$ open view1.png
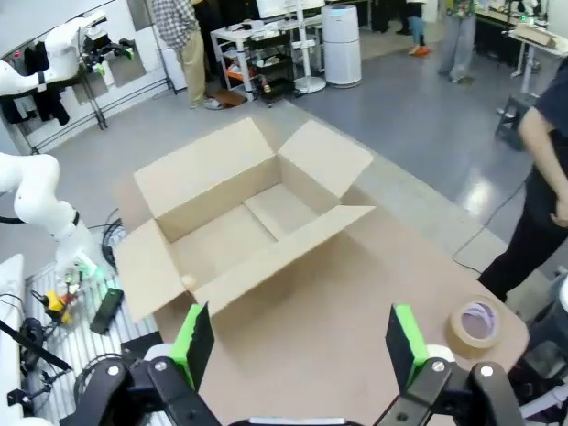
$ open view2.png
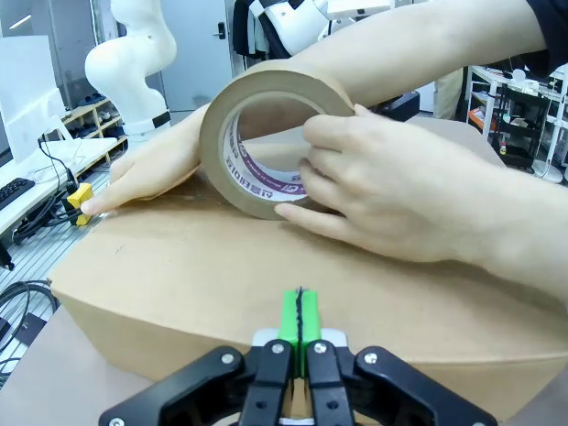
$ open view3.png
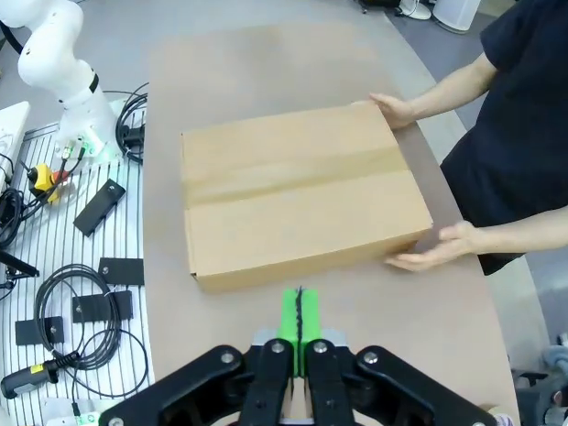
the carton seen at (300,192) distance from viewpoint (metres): 0.467
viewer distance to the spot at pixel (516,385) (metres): 1.108
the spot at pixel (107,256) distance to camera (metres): 0.666
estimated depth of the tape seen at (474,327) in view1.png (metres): 0.525
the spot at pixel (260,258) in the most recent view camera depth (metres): 0.422
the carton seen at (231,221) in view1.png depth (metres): 0.821
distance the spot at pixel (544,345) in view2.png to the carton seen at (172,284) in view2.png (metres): 0.222
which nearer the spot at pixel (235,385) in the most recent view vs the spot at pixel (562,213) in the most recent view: spot at pixel (235,385) in the most recent view
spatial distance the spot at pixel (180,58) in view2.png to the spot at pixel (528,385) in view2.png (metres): 4.119
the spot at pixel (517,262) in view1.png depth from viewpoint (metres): 0.993
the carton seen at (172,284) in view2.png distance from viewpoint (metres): 0.189
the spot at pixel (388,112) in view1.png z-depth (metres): 2.807
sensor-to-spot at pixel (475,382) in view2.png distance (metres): 0.143
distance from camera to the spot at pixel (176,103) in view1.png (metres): 3.589
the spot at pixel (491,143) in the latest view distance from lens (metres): 0.560
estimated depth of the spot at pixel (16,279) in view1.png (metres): 0.887
